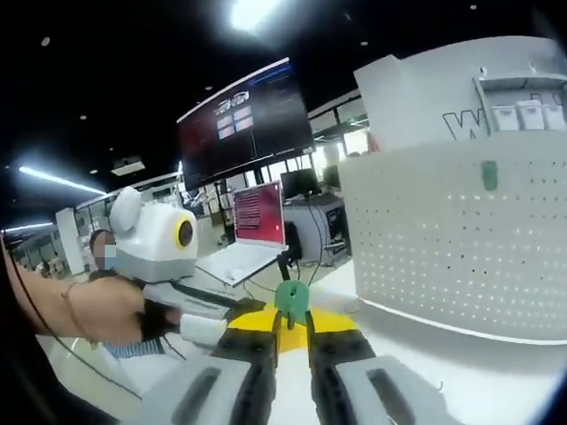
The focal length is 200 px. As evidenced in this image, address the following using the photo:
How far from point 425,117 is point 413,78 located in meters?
0.58

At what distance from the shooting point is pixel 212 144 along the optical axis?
2.385 ft

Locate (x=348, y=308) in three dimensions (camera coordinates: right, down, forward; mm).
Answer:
(170, 255, 474)

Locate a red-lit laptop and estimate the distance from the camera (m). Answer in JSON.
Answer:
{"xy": [254, 219], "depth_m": 0.836}

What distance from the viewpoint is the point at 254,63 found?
2.03 metres

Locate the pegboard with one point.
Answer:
(469, 238)

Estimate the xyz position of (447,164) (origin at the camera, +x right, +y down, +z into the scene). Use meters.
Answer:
(0.255, -0.077, 0.233)

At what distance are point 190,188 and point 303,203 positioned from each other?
206.1 centimetres

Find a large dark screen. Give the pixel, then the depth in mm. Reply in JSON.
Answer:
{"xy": [245, 114], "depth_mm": 642}

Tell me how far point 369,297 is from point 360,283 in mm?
47

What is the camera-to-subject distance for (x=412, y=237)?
1.059ft

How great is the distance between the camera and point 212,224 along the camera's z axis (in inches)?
177.98

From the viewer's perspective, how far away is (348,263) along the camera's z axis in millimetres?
731

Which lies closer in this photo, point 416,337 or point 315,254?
point 416,337

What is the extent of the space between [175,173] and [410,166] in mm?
5997

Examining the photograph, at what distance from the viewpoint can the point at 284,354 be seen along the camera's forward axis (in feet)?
1.19

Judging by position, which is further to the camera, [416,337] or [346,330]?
[416,337]

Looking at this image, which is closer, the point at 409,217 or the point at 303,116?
the point at 409,217

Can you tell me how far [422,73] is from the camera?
1699mm

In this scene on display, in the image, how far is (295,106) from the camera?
1.857ft
